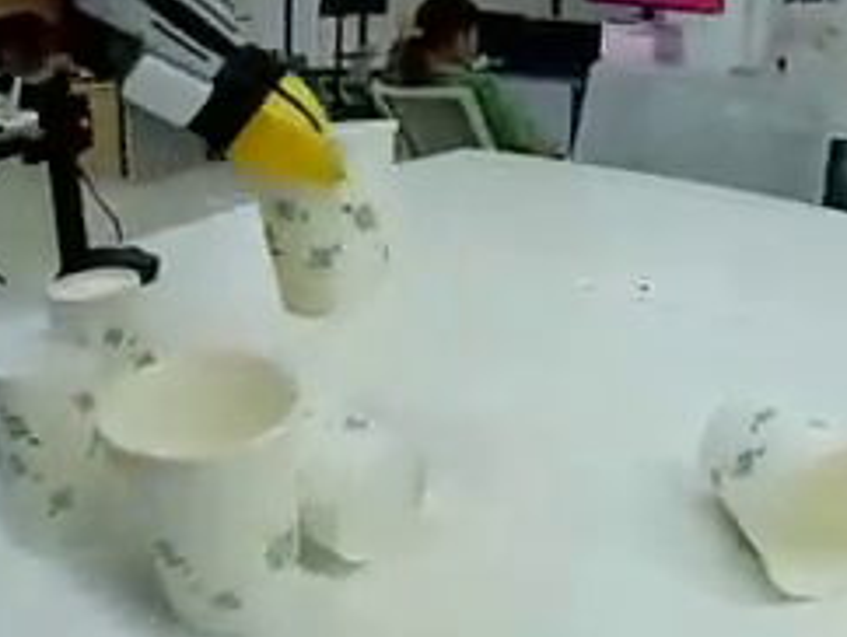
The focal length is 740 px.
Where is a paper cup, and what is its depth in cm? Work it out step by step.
Pixel: (323, 229)
Endpoints: (264, 220), (390, 220)
Size in pixels = 390 - 264 = 126 px
Real size: about 5.7 cm
Distance from the camera = focal length * real size / size in pixels = 740 * 5.7 / 126 = 33.5 cm
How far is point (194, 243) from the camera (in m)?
0.744
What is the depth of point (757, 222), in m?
0.943
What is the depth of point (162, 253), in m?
0.710
